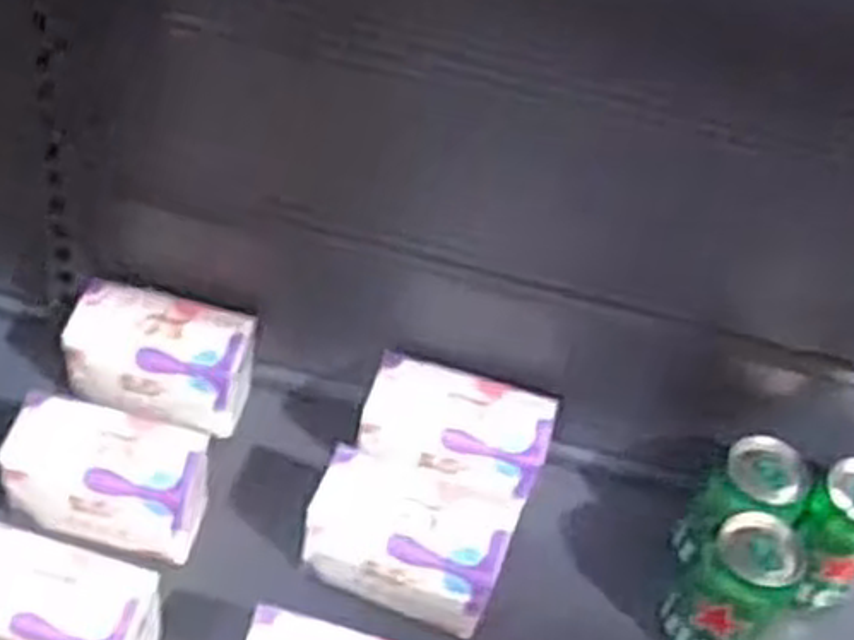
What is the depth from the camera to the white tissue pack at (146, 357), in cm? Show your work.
Opposite edges: (62, 328), (251, 382)
True span parallel to the image plane ≈ 14.4 cm
Apparent span = √((251 - 62)² + (382 - 328)²) = 197 px
Focal length ≈ 1200 px
Distance = focal length · true span / apparent span = 1200 · 14.4 / 197 = 87.7 cm
